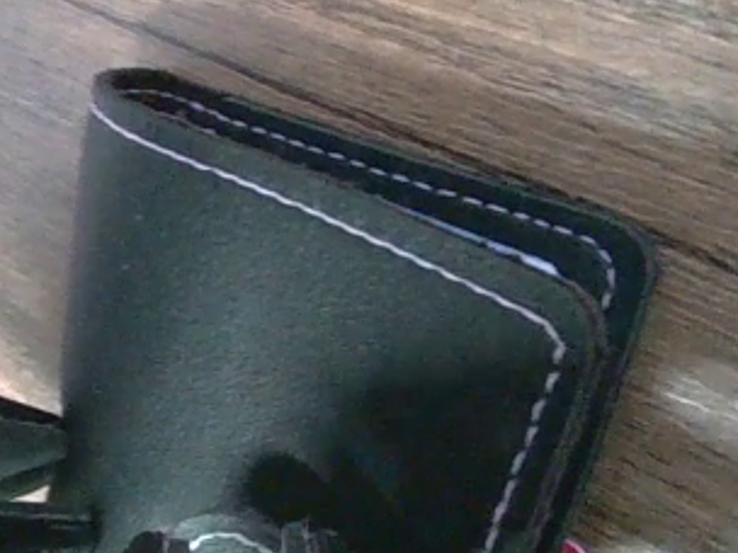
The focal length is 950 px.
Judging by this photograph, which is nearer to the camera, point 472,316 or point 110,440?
point 472,316

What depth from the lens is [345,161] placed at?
0.114 meters

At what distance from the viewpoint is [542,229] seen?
0.104 m

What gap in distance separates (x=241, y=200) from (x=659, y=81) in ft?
0.146

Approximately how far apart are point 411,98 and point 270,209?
0.023 meters

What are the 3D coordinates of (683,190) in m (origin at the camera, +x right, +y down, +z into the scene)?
(0.031, -0.009, 0.100)

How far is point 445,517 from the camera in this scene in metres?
0.097

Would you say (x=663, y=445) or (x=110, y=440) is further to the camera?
(x=110, y=440)

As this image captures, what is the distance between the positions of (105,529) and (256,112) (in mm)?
63

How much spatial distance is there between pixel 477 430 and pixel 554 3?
45mm

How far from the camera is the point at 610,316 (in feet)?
0.332

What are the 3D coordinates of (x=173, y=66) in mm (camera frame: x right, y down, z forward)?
(-27, -30, 130)

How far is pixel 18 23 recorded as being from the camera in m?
0.145

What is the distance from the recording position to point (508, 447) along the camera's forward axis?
9.2cm

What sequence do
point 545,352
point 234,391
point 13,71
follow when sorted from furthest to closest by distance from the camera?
point 13,71 → point 234,391 → point 545,352

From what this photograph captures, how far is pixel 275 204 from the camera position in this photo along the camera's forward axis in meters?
0.103

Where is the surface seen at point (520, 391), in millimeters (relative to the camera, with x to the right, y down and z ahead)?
(14, 11, 90)

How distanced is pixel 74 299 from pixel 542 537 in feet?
0.229

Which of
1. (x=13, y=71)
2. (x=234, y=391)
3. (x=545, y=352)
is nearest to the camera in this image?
(x=545, y=352)

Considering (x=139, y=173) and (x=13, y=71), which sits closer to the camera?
(x=139, y=173)

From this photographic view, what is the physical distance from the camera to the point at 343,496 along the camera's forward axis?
10.3 centimetres

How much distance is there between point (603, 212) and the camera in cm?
10.3
